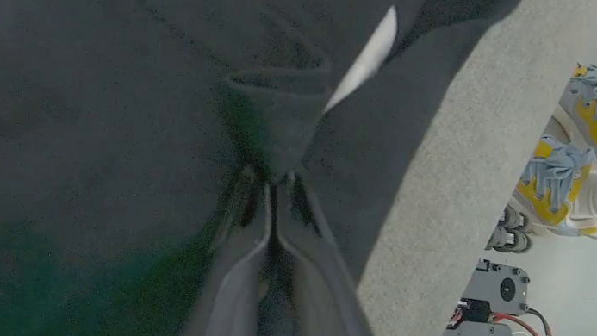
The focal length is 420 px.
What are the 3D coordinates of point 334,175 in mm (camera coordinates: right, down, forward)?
(10, 2, 124)

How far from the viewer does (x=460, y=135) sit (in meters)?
0.174

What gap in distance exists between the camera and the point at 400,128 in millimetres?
133

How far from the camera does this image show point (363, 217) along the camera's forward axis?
129 millimetres

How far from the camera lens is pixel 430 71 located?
142mm

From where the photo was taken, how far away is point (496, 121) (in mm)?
187

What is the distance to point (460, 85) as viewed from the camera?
0.172 meters

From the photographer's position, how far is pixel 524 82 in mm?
197

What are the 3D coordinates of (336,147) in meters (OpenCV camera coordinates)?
(0.011, -0.006, 0.126)

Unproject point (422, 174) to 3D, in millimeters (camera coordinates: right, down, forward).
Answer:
(45, 2, 162)

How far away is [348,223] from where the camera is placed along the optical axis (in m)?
0.127

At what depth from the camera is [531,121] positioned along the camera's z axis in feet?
0.663
